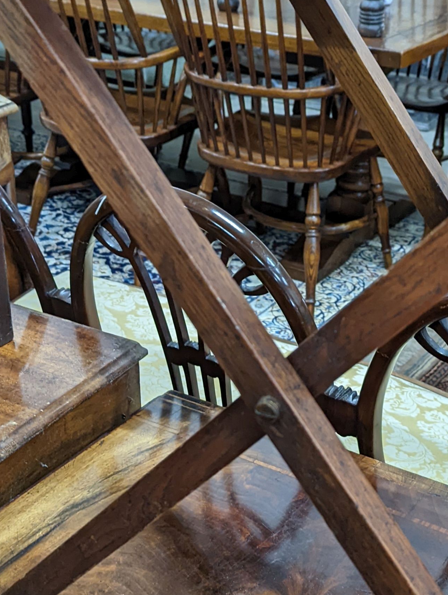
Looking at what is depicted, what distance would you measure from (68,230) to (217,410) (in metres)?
2.10

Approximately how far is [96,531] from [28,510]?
256 millimetres

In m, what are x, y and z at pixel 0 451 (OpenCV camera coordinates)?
(-0.23, 0.16, 1.02)

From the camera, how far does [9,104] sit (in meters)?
2.12

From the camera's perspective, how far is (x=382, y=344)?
83cm

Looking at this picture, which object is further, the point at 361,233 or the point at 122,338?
the point at 361,233

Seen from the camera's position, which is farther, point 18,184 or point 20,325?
point 18,184

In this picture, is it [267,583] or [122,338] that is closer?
[267,583]

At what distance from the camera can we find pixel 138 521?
0.77 m

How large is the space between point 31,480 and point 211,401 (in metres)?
0.25

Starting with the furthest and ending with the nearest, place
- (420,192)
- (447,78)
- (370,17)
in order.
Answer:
(447,78)
(370,17)
(420,192)

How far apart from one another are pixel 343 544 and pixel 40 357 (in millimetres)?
630

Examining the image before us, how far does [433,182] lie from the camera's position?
0.81 m

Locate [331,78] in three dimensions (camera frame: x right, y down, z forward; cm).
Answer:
(29, -58, 263)

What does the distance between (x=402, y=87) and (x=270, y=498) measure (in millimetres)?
2344

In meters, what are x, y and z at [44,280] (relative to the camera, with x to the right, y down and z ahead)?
(-0.23, -0.02, 1.28)

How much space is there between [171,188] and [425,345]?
1.50ft

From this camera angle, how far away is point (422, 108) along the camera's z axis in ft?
9.59

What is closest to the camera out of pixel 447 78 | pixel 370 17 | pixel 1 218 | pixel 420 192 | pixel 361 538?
pixel 361 538

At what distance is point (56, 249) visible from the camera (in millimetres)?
2981

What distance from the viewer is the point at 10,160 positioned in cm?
217

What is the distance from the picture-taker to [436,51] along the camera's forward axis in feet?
8.98

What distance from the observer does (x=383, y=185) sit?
337 centimetres
